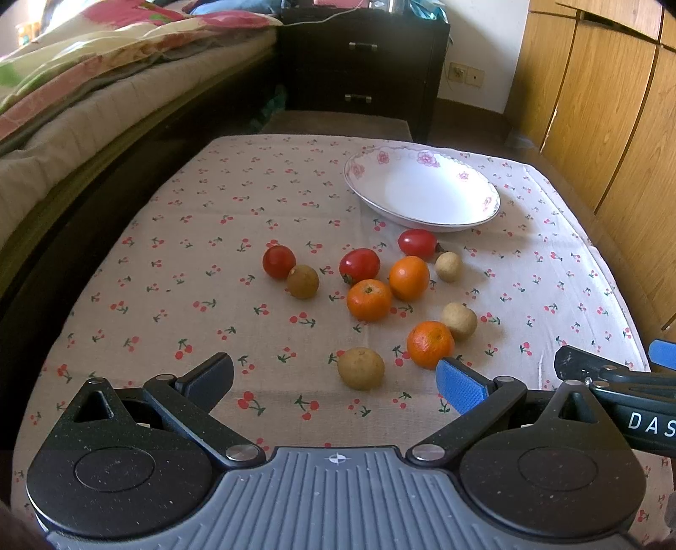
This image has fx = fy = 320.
Prompt: Does the small tan-brown round fruit at pixel (360, 365) surpass 5 cm in width?
Response: no

Prompt: the white floral plate at pixel (418, 188) vs the small tan-brown round fruit at pixel (360, 365), which is further away
Response: white floral plate

